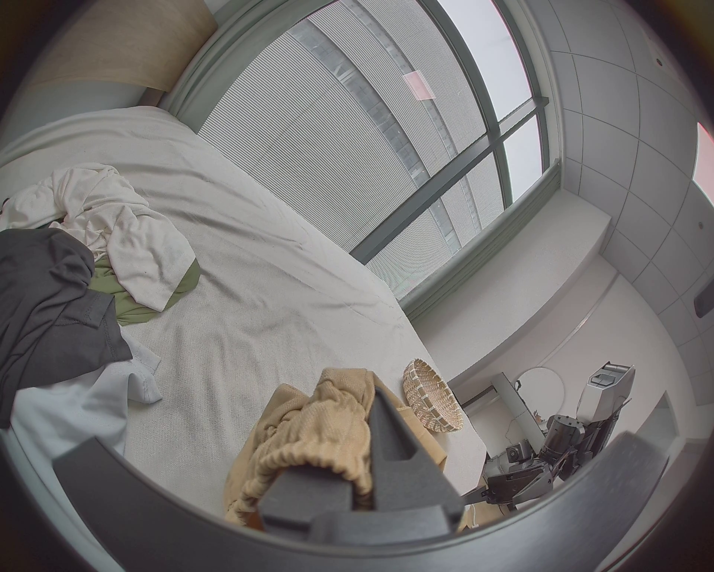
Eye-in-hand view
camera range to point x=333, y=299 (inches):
25
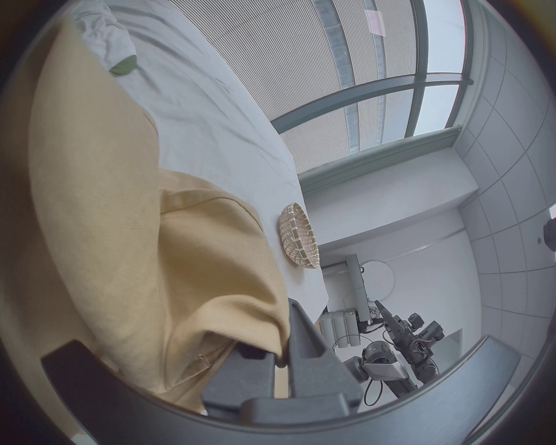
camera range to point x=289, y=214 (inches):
20
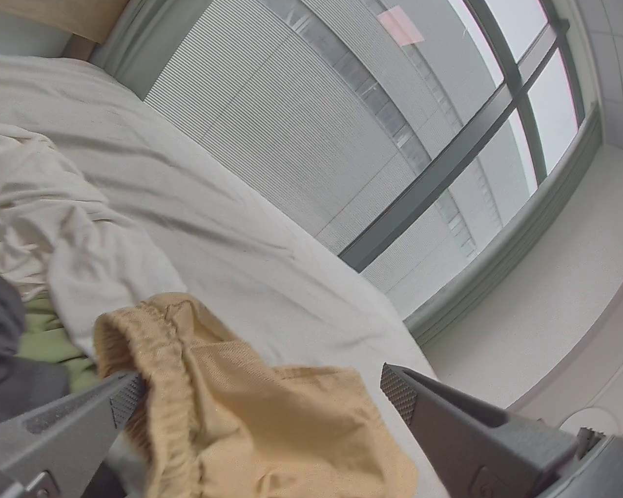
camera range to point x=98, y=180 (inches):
10
